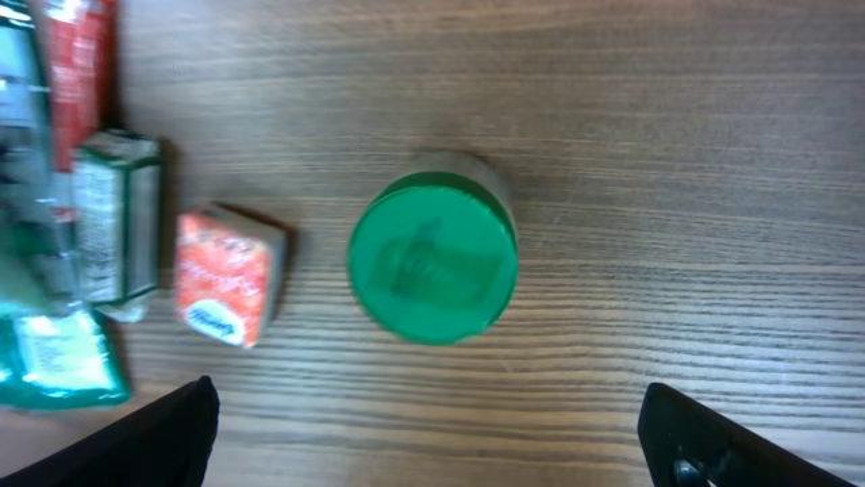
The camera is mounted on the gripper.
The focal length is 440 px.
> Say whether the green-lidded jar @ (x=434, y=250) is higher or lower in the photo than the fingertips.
higher
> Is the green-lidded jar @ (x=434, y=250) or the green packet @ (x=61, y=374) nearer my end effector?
the green-lidded jar
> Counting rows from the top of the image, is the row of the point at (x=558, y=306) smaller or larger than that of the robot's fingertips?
smaller
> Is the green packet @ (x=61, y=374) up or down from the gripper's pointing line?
down
